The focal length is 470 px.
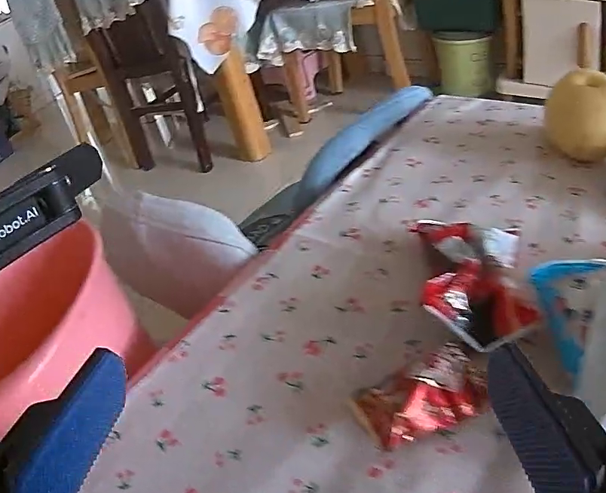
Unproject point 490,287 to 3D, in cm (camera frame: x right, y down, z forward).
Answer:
(10.1, 2.3, 23.7)

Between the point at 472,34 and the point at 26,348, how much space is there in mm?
1475

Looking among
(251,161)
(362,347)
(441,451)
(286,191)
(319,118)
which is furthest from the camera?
(319,118)

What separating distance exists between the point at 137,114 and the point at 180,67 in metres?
0.351

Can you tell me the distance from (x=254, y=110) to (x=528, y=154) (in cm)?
116.7

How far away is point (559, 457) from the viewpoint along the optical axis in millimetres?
71

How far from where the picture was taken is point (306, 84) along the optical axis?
1689 millimetres

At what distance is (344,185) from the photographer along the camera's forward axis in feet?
1.315

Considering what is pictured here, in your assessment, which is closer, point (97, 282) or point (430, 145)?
point (97, 282)

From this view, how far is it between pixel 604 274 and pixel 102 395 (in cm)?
22.3

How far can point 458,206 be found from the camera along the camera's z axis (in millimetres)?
343

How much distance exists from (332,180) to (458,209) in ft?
0.423

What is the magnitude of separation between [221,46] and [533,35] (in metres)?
0.923

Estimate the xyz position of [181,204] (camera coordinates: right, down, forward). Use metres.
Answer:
(-0.111, -0.037, 0.411)

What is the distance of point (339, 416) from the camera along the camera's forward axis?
0.230 m

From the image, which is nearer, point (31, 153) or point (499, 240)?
point (499, 240)

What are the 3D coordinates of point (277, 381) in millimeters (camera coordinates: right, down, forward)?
(-14, 77, 257)

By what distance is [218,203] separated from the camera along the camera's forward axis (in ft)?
4.435

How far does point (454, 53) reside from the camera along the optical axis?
1369 mm

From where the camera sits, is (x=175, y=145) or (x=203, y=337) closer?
(x=203, y=337)

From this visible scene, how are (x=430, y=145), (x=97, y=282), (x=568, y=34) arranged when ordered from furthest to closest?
(x=568, y=34) → (x=430, y=145) → (x=97, y=282)

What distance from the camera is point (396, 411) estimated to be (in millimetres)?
202

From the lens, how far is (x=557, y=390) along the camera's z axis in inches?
8.08
